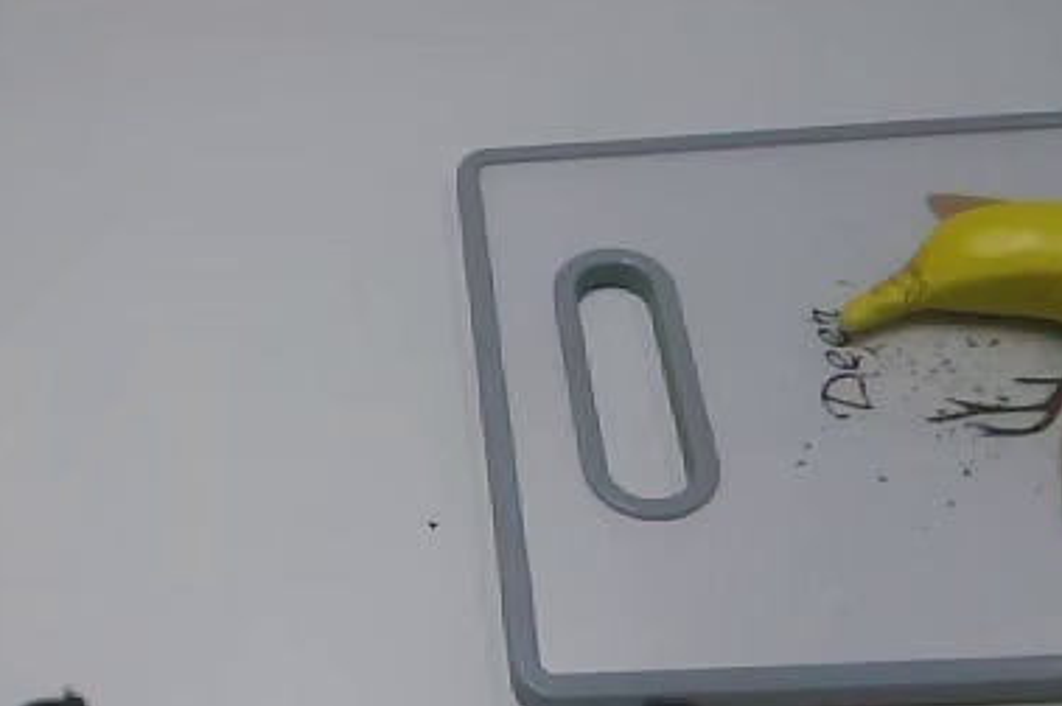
Q1. Suppose the planner flips the frame vertically. Which side, left or right, holds the cutting board at pixel (760, 511)?
[A] left
[B] right
A1. B

Q2. If this photo were rotated 180 degrees, would the cutting board at pixel (760, 511) end up right of centre?
[A] yes
[B] no
A2. B

